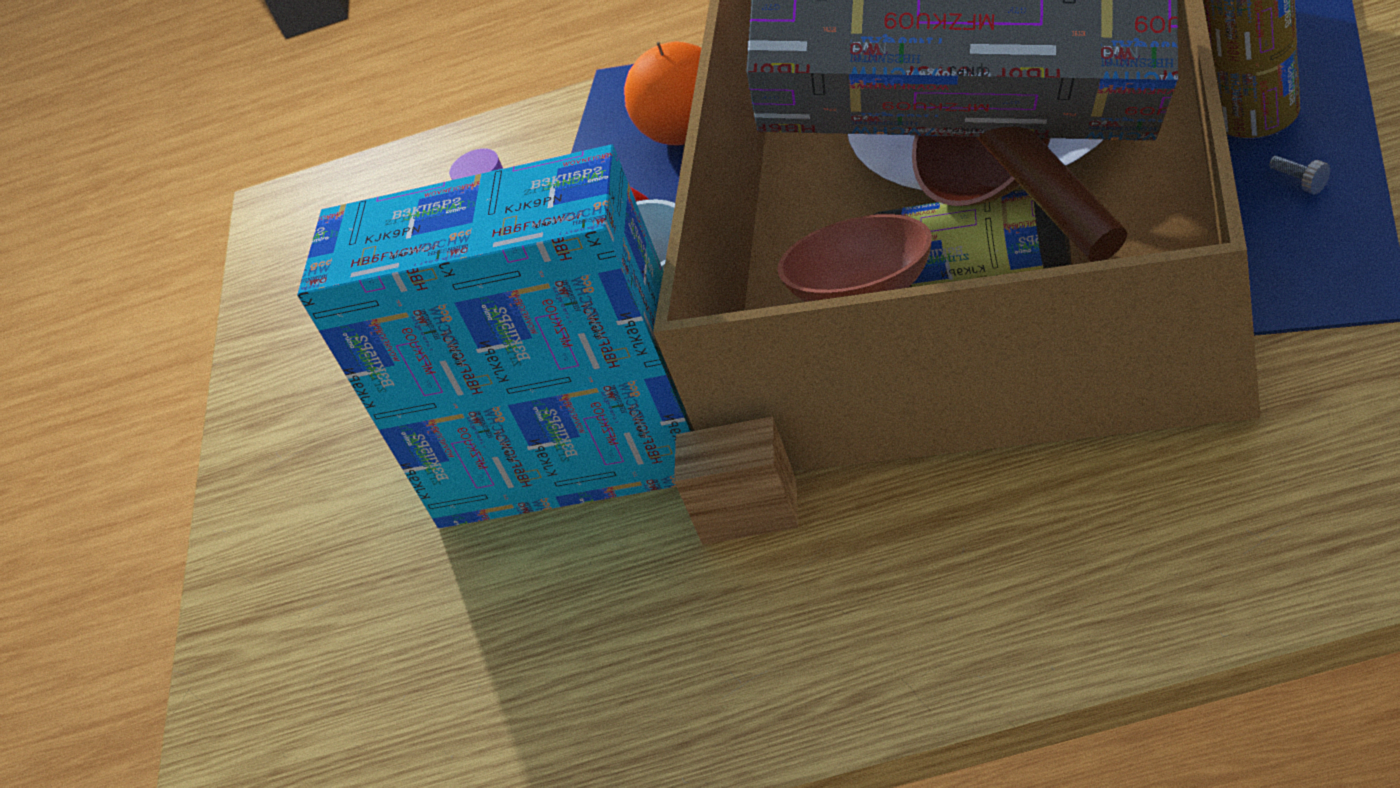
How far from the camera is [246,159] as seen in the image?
2581mm

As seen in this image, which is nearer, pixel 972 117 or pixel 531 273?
pixel 531 273

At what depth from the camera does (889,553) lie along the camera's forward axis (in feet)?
3.01

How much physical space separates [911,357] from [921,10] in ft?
0.60

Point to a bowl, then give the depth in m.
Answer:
(856,257), 1.007 m

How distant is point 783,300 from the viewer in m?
1.07

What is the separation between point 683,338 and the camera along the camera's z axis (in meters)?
0.91

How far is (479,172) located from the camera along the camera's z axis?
3.236 feet

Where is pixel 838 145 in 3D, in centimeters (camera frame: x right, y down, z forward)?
(9.4, -16.8, 116.6)

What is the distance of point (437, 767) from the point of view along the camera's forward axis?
0.90 m

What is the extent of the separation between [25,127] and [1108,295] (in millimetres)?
2422

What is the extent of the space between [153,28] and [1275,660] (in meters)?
2.58

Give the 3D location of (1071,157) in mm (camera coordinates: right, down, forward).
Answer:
(228, -145, 1055)

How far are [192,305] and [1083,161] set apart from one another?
1578mm

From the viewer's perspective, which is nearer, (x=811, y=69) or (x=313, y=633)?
(x=811, y=69)

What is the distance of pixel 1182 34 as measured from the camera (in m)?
1.15

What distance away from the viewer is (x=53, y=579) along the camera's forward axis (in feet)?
6.70

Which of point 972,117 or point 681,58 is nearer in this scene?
point 972,117
